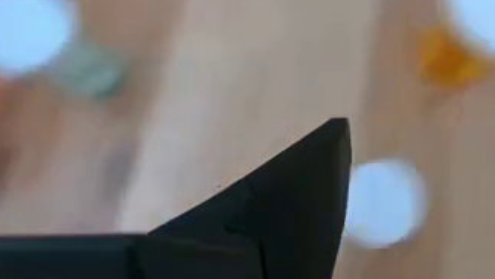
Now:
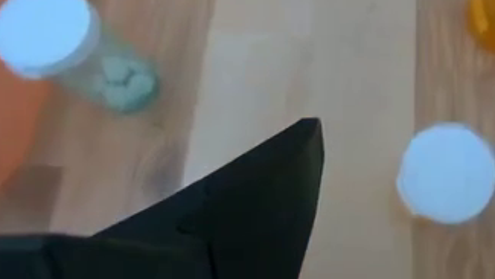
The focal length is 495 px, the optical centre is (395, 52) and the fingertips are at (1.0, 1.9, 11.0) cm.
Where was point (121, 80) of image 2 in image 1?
[84, 73]
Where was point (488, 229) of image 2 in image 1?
[408, 250]
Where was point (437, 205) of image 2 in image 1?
[367, 231]
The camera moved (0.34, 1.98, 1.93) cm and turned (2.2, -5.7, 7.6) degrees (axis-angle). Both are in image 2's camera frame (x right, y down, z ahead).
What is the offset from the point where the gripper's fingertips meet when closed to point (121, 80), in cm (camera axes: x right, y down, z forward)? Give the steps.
Match in image 1: (84, 73)
Lens distortion: small
Without the rotation = (84, 73) rotated by (-2.2, 5.7, -7.6) degrees = (154, 126)
Parallax in y = 126 - 80 = 46 px
Pixels from centre = 126 - 52 = 74 px
Depth = (focal length * move down - pixels from centre * move ahead) / parallax = (495 * 1.98 - 74 * 1.93) / 46 = (980.1 - 142.82) / 46 = 837.28 / 46 = 18.2 cm
Right of the camera = (x - centre x) * depth / focal length = (121 - 395) * 18.2 / 495 = -10.1 cm
Down from the camera = (y - centre y) * depth / focal length = (80 - 52) * 18.2 / 495 = 1.0 cm
From the fingertips = (right, down, depth) - fingertips = (-10.1, 1.0, 18.2) - (1.0, 1.9, 11.0) = (-11.1, -0.9, 7.2) cm
Between the fingers? no
